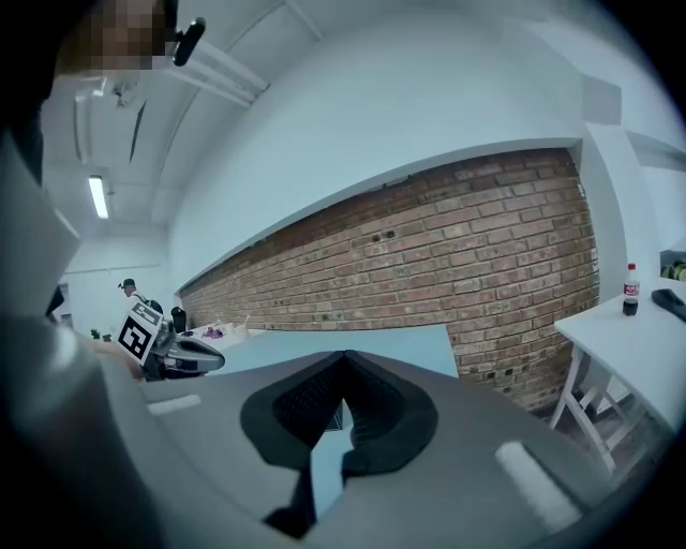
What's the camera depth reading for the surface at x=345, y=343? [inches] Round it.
27 in

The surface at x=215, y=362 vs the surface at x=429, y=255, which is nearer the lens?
the surface at x=215, y=362

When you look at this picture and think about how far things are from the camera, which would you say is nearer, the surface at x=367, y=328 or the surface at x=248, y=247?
the surface at x=367, y=328

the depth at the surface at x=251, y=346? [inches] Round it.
33 in

